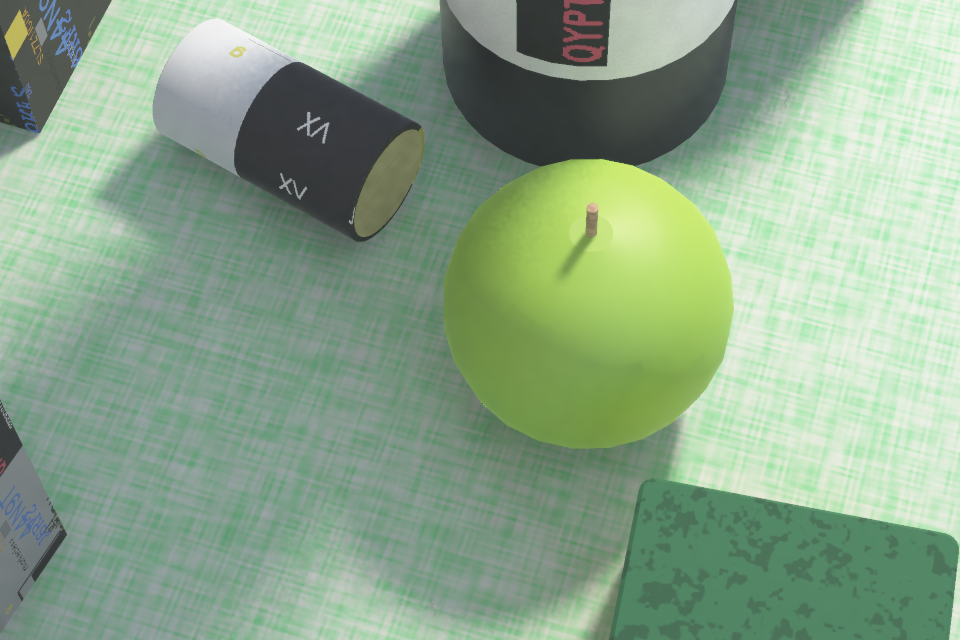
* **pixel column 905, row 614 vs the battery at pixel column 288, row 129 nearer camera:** Pixel column 905, row 614.
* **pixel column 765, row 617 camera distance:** 42 cm.
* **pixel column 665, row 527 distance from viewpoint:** 43 cm.
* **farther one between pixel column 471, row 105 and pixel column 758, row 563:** Pixel column 471, row 105.
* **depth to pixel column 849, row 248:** 50 cm.
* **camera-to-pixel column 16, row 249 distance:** 51 cm.
